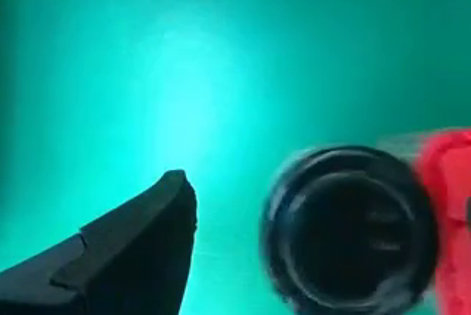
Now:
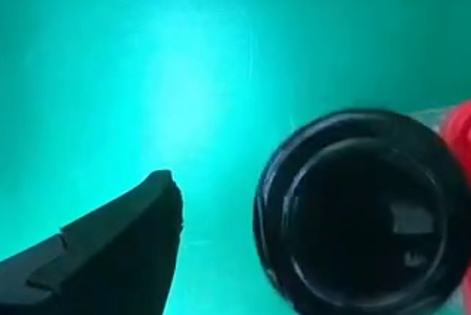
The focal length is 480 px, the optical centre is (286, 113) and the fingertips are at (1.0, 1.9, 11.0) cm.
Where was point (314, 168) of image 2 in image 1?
[310, 194]
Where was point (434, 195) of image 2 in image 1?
[407, 217]
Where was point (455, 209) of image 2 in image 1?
[426, 226]
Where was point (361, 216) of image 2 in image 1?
[347, 233]
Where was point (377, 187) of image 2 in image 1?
[361, 210]
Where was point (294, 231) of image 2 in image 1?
[294, 244]
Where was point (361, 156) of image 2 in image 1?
[349, 184]
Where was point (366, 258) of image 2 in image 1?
[352, 266]
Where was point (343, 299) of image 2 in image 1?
[331, 300]
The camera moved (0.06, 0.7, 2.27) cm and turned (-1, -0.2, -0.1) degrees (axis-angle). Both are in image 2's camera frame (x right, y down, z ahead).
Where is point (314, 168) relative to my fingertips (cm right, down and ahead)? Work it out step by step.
Match in image 1: (310, 194)
Lens distortion: small
With the camera's turn undone = (310, 194) rotated by (1, 0.2, 0.1) degrees = (311, 185)
Disparity in y = 185 - 168 = 17 px
Pixels from centre = 185 - 113 = 72 px
Depth = (focal length * move down - pixels from centre * move ahead) / disparity = (480 * 0.7 - 72 * 2.27) / 17 = (336 - 163.44) / 17 = 172.56 / 17 = 10.2 cm
Right of the camera = (x - centre x) * depth / focal length = (314 - 286) * 10.2 / 480 = 0.6 cm
Down from the camera = (y - centre y) * depth / focal length = (168 - 113) * 10.2 / 480 = 1.2 cm
Offset = (right, down, depth) - fingertips = (0.6, 1.2, 10.2) - (1.0, 1.9, 11.0) = (-0.4, -0.7, -0.8) cm
Between the fingers? yes
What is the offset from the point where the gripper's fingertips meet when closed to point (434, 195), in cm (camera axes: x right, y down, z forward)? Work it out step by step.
Match in image 1: (407, 217)
Lens distortion: small
With the camera's turn undone = (407, 217) rotated by (1, 0.2, 0.1) degrees = (408, 209)
Disparity in x = 408 - 434 = -26 px
Pixels from centre = 408 - 286 = 122 px
Depth = (focal length * move right - pixels from centre * move ahead) / disparity = (480 * 0.06 - 122 * 2.27) / (-26) = (28.8 - 276.94) / (-26) = -248.14 / (-26) = 9.5 cm
Right of the camera = (x - centre x) * depth / focal length = (434 - 286) * 9.5 / 480 = 2.9 cm
Down from the camera = (y - centre y) * depth / focal length = (195 - 113) * 9.5 / 480 = 1.6 cm
Offset = (right, down, depth) - fingertips = (2.9, 1.6, 9.5) - (1.0, 1.9, 11.0) = (1.9, -0.3, -1.5) cm
Between the fingers? yes
